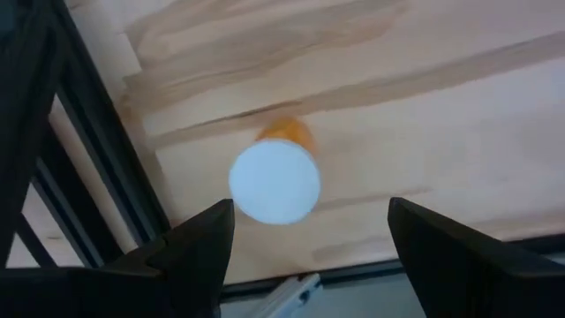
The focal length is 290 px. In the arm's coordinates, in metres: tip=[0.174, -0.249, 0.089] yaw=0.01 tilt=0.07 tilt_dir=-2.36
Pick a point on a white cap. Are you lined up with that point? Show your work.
White cap: at (274, 180)
Going straight down, the gripper lands at: (309, 174)
Gap right in the picture ~ -0.017 m
Gap up in the picture ~ -0.004 m
Picture right, in the arm's axes = (cos(yaw), sin(yaw)) = (cos(0.01), sin(0.01)) = (1.000, 0.010)
Picture up, in the arm's axes = (-sin(yaw), cos(yaw)) = (-0.010, 1.000)
Move = gap right * picture right + gap up * picture up = -0.017 * (1.000, 0.010) + (-0.004) * (-0.010, 1.000) = (-0.017, -0.004) m
New position = tip + move = (0.174, -0.249) + (-0.017, -0.004) = (0.157, -0.253) m
Distance to move = sqrt((-0.017)**2 + (-0.004)**2) = 0.017 m
Lined up (within 0.02 m)? 0.017 < 0.02, so yes
